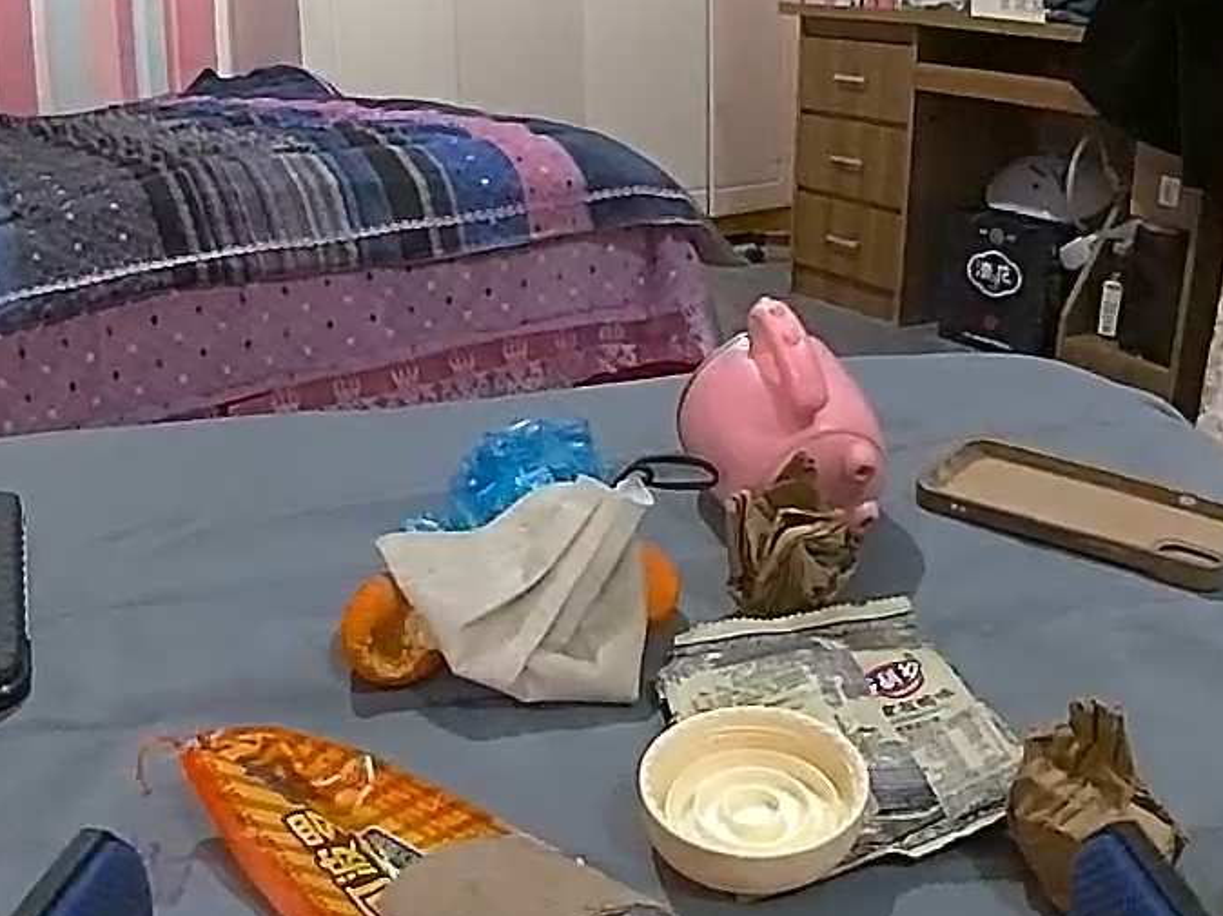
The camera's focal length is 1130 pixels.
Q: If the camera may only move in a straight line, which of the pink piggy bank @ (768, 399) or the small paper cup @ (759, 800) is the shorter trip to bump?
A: the small paper cup
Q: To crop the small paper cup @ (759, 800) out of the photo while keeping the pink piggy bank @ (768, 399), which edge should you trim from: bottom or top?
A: bottom
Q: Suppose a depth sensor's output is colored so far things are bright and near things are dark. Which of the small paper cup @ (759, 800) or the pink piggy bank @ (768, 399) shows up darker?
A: the small paper cup
